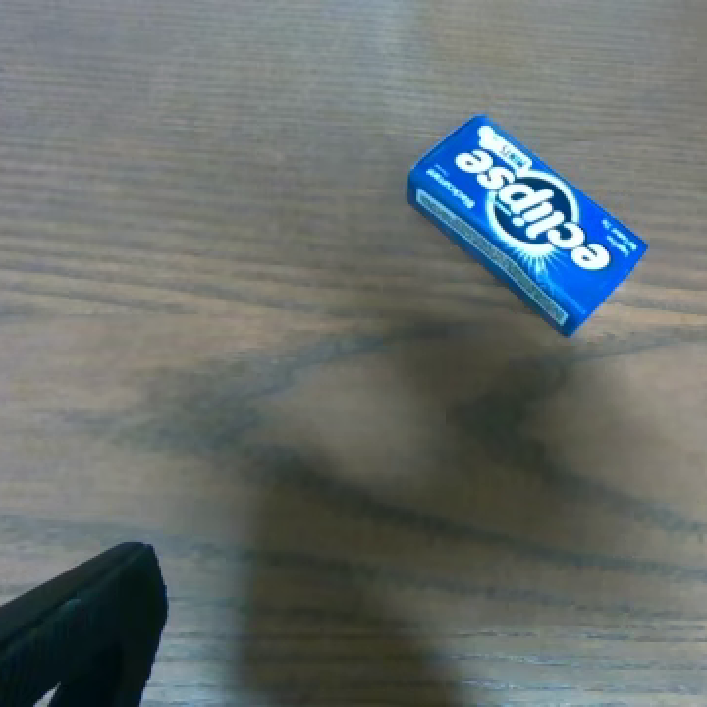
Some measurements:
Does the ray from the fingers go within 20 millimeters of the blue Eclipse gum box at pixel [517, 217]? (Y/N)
N

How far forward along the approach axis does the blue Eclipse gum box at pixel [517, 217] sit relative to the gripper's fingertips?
137 millimeters

